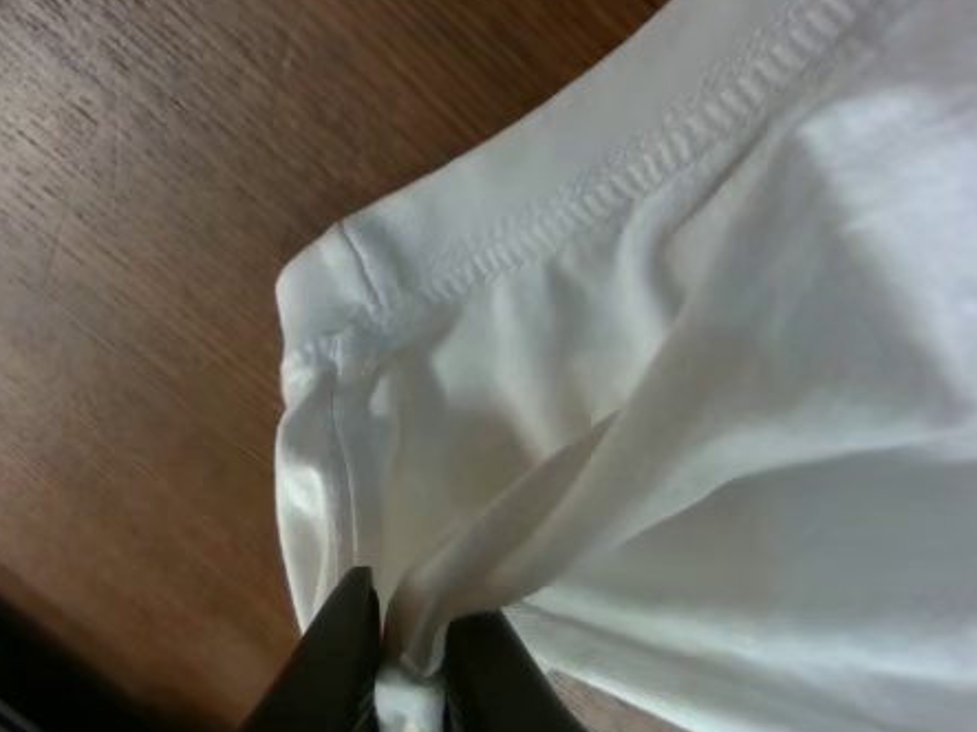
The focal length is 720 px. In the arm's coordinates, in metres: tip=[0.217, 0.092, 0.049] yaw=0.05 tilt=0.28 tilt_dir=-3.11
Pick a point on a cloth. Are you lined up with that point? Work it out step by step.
Cloth: pixel (702, 360)
Where the gripper would land: (490, 400)
Error right in the picture ~ 0.038 m
Error up in the picture ~ 0.015 m
Picture right, in the arm's axes = (cos(yaw), sin(yaw)) = (cos(0.05), sin(0.05)) = (0.999, 0.050)
Picture up, in the arm's axes = (-sin(yaw), cos(yaw)) = (-0.050, 0.999)
Move = error right * picture right + error up * picture up = 0.038 * (0.999, 0.050) + 0.015 * (-0.050, 0.999) = (0.037, 0.017) m
Target = tip + move = (0.217, 0.092) + (0.037, 0.017) = (0.254, 0.109) m
Length of the move = sqrt(0.037**2 + 0.017**2) = 0.041 m
Lined up (within 0.02 m)? 0.041 >= 0.02, so no
